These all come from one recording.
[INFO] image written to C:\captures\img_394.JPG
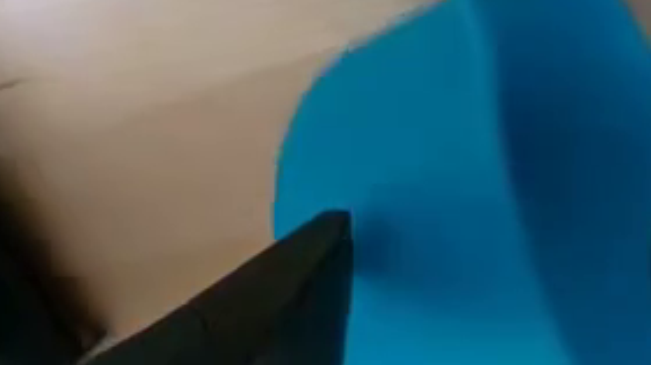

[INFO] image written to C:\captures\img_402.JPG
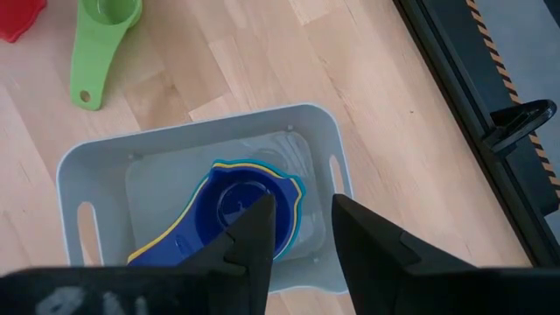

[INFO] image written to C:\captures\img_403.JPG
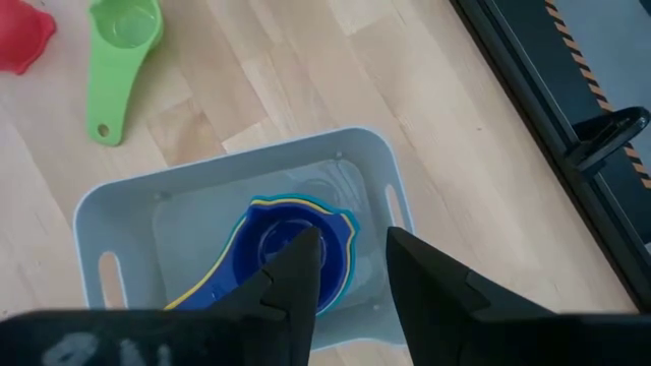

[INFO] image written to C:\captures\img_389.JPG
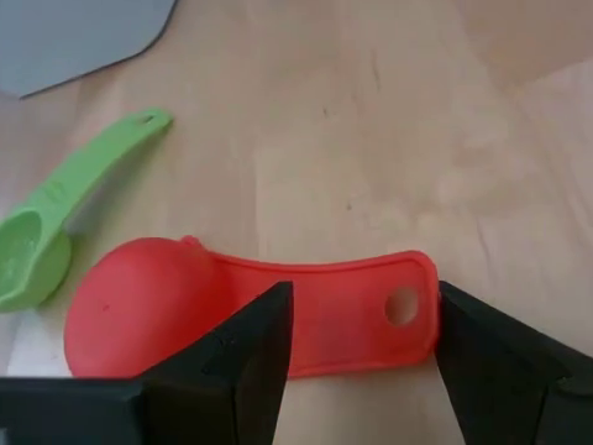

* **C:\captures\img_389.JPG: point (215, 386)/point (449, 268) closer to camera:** Point (215, 386)
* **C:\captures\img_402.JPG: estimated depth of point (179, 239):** 21 centimetres
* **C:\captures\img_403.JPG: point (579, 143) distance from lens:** 27 centimetres
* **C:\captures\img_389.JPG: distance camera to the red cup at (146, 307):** 12 centimetres
